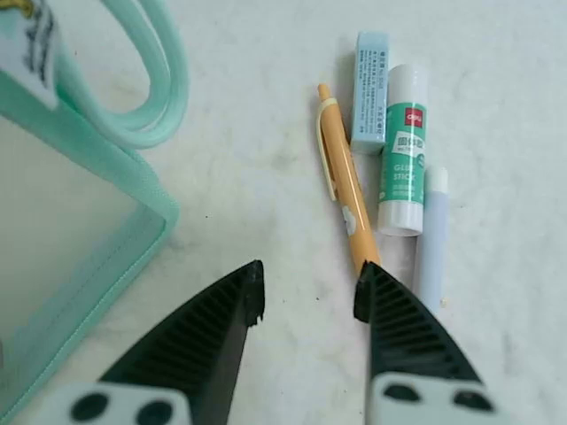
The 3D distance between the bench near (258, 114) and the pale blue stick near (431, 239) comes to 10 cm.
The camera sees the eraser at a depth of 19 cm.
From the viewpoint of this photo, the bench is 20 cm away.
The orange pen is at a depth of 19 cm.
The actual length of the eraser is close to 6 cm.
